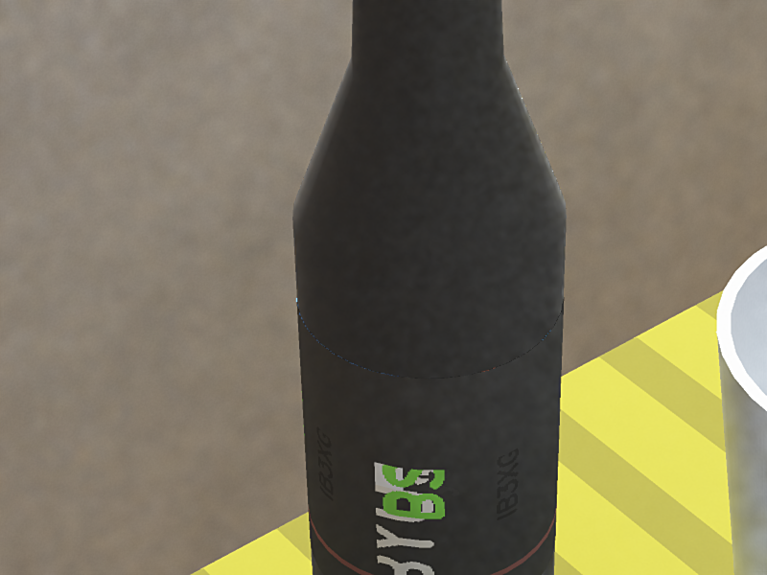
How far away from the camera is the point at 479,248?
0.490 m

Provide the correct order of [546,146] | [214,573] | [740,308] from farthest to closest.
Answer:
[546,146], [214,573], [740,308]

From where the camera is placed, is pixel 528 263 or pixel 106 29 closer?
pixel 528 263

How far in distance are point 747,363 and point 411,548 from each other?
9.1 cm

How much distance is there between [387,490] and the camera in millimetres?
528

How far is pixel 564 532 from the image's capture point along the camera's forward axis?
0.631m

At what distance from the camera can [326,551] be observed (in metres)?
0.557

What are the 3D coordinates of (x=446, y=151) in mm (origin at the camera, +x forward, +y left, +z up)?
(482, -13, 28)

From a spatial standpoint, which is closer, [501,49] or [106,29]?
[501,49]

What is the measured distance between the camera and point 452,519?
1.746 ft

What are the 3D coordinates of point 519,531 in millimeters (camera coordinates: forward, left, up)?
(544, -31, -57)

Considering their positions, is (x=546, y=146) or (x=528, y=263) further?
(x=546, y=146)

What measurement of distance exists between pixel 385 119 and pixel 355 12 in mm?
23

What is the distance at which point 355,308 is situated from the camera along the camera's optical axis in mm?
500

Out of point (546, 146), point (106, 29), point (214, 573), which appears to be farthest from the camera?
point (546, 146)

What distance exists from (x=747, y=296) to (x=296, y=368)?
0.483 meters

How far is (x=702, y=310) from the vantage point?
705mm

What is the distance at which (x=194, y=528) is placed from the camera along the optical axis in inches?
40.19

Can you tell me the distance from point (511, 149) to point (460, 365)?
4.9 cm

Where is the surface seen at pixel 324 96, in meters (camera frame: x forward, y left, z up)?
(0.938, 0.024, 0.076)

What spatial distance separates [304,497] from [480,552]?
0.521 metres

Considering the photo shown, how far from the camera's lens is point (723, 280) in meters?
1.180

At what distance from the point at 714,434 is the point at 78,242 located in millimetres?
319
